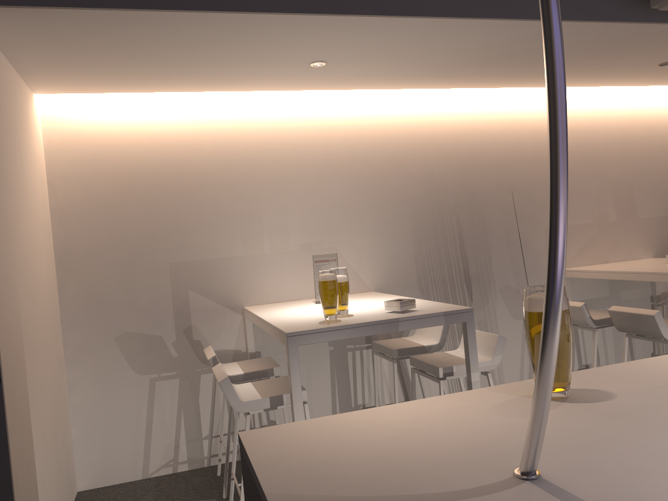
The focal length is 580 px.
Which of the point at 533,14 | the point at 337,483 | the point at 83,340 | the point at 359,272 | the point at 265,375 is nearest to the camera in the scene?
the point at 337,483

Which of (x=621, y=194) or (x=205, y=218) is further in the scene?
(x=621, y=194)

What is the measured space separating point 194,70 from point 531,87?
2.73 metres

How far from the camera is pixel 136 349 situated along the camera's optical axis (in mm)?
3955

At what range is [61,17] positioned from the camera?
2575 mm

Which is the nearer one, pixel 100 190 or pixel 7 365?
pixel 7 365

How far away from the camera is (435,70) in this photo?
156 inches

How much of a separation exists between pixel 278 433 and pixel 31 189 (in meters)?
2.74

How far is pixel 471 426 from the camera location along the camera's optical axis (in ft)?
3.83

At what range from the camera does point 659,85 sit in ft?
16.6

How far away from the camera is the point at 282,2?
274 cm

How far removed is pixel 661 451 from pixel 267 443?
72cm

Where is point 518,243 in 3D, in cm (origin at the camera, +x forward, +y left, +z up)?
(483, -154, 6)

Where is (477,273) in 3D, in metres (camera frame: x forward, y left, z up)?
(4.71, -1.17, -0.19)

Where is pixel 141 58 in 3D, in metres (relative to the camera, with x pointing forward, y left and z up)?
(3.19, 1.06, 1.06)

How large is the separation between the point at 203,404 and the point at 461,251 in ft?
7.56

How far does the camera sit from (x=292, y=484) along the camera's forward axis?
96 cm

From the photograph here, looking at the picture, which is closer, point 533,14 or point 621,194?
point 533,14

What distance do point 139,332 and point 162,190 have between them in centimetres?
99

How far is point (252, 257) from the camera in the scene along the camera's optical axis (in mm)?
4193

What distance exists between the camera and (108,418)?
12.8ft

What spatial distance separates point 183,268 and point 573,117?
11.5ft

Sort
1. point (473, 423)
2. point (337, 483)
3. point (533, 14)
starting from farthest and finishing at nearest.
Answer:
point (533, 14) > point (473, 423) > point (337, 483)
